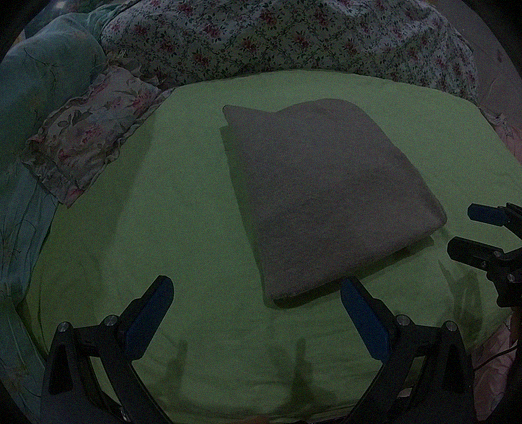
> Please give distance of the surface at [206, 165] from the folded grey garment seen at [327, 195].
About 20.3 cm.
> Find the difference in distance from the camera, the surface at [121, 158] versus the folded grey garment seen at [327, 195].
Roughly 17.9 cm.
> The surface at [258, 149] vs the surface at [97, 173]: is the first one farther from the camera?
nope
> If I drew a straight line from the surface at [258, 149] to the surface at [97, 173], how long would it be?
Around 39.7 cm, point to point.
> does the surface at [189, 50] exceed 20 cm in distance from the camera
yep
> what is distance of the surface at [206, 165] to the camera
Somewhere near 31.3 cm.
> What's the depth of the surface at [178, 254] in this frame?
About 23.0 cm from the camera.
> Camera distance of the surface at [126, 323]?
Approximately 6.3 cm.
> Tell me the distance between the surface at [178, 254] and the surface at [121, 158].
About 31.1 cm apart.
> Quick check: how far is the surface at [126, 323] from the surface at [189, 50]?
61.1 cm or so.
